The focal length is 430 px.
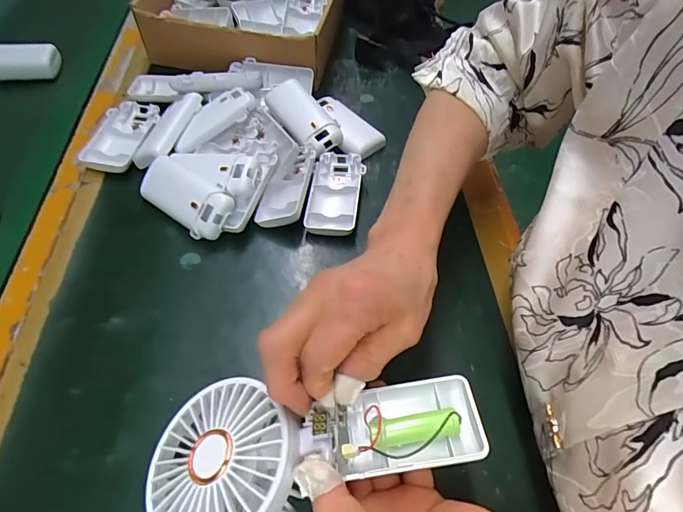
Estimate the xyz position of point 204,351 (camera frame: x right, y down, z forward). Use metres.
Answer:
(-0.101, 0.070, 0.322)

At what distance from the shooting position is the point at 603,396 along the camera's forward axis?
20.8 centimetres

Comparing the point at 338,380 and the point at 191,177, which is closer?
the point at 338,380

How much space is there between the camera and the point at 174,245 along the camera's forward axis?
0.373 m

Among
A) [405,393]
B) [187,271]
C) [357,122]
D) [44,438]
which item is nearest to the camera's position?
[405,393]

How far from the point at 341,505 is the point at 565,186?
20.5 centimetres

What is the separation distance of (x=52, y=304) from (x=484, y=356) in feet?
1.092

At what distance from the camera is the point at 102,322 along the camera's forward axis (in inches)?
12.96

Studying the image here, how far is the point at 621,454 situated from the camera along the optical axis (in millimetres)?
191

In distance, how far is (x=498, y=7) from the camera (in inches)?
12.24

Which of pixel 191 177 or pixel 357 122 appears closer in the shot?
pixel 191 177

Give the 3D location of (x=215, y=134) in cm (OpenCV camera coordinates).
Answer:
(-12.5, -12.1, 42.5)

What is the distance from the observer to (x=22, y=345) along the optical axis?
0.317 meters

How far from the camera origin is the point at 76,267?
35.5 centimetres

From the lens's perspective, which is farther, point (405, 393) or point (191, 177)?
point (191, 177)

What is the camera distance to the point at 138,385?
305 millimetres

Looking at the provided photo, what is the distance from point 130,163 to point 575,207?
38.4 centimetres

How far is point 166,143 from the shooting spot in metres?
0.399

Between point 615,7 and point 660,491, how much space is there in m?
0.246

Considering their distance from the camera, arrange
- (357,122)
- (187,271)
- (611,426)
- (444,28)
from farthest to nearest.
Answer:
(444,28)
(357,122)
(187,271)
(611,426)

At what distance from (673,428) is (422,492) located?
4.84 inches

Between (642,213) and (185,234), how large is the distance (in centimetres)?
33.0

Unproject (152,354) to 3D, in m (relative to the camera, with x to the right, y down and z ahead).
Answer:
(-0.136, 0.070, 0.317)
